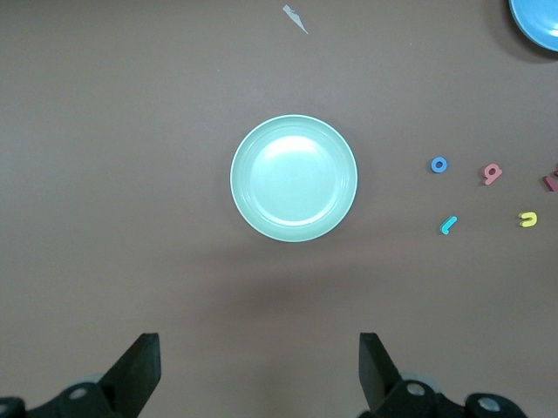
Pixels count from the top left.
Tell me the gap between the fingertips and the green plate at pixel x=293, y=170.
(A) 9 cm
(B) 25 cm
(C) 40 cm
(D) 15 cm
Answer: (C) 40 cm
